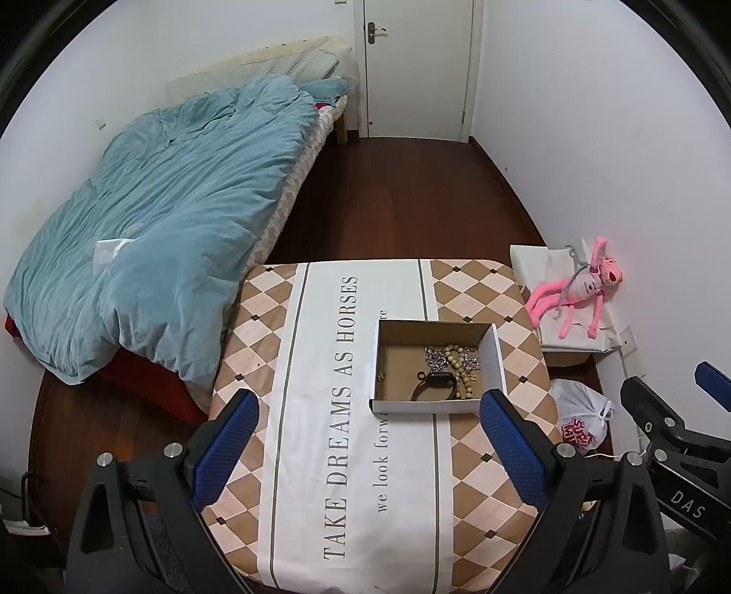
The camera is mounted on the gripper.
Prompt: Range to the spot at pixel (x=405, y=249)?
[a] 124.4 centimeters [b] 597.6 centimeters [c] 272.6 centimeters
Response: [a] 124.4 centimeters

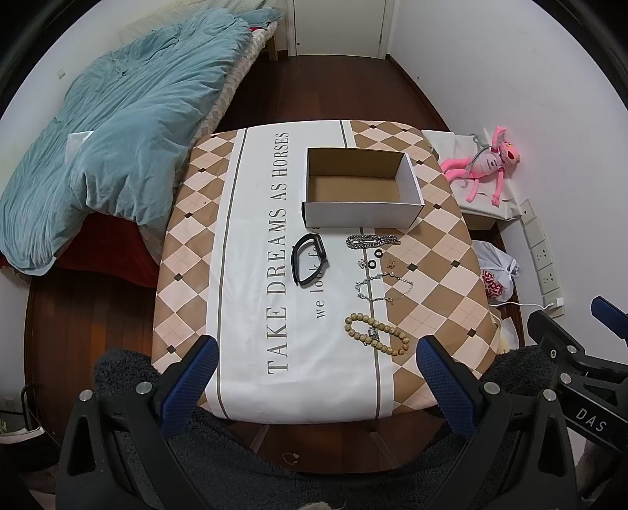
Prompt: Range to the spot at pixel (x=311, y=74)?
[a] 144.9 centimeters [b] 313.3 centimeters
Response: [a] 144.9 centimeters

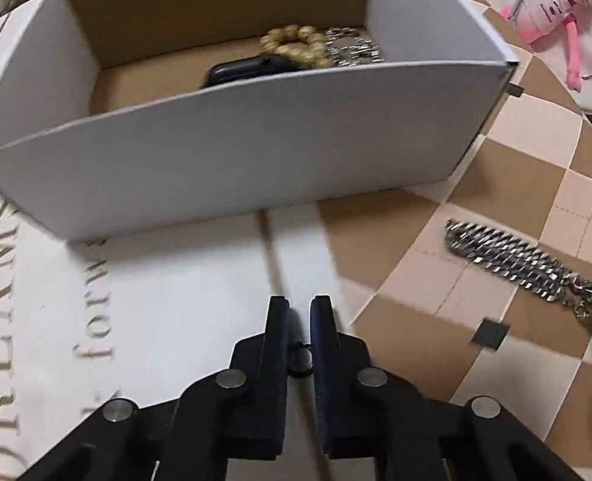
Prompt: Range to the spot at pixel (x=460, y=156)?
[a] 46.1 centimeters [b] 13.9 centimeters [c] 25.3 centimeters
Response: [b] 13.9 centimeters

